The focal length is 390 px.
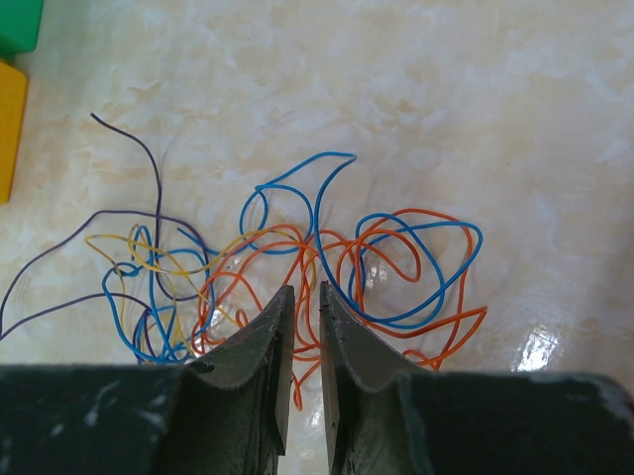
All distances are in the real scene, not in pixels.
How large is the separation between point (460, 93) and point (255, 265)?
0.146 m

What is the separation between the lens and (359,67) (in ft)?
0.723

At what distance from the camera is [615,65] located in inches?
7.20

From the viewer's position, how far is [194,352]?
0.762 feet

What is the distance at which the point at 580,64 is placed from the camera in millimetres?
187

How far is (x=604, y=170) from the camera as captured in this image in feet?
0.590

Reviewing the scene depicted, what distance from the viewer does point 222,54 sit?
248 millimetres

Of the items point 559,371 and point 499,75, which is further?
point 499,75

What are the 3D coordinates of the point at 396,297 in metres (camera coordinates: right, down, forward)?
(0.041, 0.029, 0.202)

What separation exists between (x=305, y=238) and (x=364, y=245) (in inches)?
1.32

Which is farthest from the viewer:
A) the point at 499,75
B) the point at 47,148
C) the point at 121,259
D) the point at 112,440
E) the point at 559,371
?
the point at 47,148

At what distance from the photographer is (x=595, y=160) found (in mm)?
181

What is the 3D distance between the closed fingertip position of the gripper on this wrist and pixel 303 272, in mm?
67

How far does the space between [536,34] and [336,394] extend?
0.210 meters

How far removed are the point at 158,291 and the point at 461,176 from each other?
19.1 cm

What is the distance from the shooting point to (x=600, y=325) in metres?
0.174

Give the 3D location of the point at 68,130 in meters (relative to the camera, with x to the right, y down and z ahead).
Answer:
(-0.182, -0.081, 0.281)

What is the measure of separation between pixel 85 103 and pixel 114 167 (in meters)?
0.059

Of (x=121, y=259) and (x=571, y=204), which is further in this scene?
(x=121, y=259)

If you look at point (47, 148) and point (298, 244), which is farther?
point (47, 148)

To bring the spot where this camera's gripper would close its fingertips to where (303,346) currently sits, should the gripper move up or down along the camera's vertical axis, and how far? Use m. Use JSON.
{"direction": "down", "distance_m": 0.038}

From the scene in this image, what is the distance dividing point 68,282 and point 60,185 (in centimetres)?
7.1

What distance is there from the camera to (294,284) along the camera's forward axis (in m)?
0.219

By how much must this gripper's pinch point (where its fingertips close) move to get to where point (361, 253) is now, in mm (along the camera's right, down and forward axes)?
(27, -13, 60)

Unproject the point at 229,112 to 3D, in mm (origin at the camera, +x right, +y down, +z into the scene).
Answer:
(-55, -80, 242)

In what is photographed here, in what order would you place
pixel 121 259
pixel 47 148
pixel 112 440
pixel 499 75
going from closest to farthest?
pixel 112 440, pixel 499 75, pixel 121 259, pixel 47 148

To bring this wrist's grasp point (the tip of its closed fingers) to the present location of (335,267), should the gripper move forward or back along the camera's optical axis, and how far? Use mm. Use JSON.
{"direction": "forward", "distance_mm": 64}
